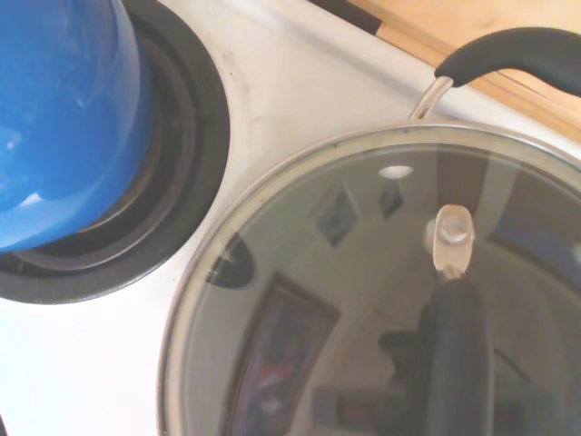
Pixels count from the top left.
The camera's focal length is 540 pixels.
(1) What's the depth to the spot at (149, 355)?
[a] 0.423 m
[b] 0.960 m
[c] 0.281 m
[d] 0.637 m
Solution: [c] 0.281 m
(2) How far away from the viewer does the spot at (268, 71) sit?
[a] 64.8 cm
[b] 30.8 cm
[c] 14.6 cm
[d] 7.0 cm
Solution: [b] 30.8 cm
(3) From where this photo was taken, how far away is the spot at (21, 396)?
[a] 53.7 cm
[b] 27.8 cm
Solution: [b] 27.8 cm
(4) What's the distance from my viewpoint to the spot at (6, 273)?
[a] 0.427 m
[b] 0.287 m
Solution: [b] 0.287 m
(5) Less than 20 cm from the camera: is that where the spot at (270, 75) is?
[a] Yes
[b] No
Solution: [b] No
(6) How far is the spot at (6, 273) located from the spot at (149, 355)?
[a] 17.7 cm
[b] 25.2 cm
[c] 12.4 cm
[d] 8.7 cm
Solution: [d] 8.7 cm
